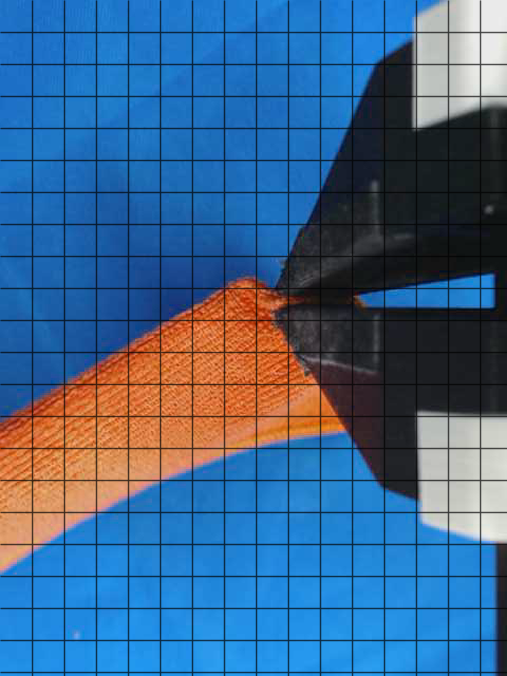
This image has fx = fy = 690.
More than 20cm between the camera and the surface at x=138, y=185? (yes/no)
Yes
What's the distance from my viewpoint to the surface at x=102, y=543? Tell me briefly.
Depth: 29.4cm.
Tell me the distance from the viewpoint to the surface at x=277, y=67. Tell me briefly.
Somewhere near 28.4cm.
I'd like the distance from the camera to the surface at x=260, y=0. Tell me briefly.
That's 28.2cm.
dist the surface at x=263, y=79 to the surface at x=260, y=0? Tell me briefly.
About 3.2cm, straight-line.
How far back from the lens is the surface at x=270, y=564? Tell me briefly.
Its depth is about 28.9cm.
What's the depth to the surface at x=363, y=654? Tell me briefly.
The camera is 29.3cm from the surface at x=363, y=654.
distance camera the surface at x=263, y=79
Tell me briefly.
Somewhere near 28.5cm.
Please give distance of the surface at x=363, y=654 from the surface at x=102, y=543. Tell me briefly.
About 12.1cm.
